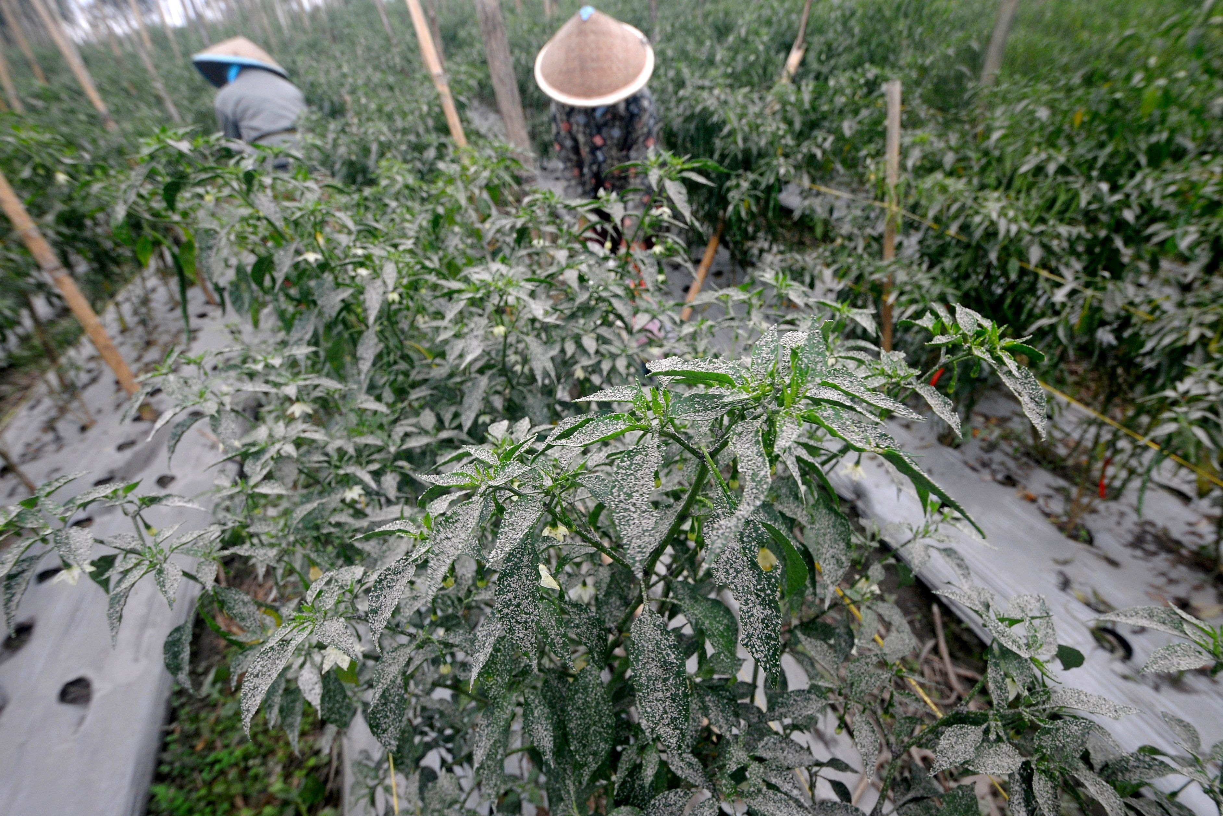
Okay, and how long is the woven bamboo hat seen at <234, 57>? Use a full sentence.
In the real world, the longest dimension of the woven bamboo hat seen at <234, 57> is about 1.3 feet.

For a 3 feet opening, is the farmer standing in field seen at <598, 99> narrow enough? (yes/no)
Yes

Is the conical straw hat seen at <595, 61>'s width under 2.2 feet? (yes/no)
Yes

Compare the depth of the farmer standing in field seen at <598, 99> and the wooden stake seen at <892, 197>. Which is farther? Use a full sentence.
Between the farmer standing in field seen at <598, 99> and the wooden stake seen at <892, 197>, the more distant from the lens is the farmer standing in field.

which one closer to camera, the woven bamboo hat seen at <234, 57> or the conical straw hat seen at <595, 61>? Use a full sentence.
The nearer to the camera, of the woven bamboo hat seen at <234, 57> and the conical straw hat seen at <595, 61>, is the conical straw hat.

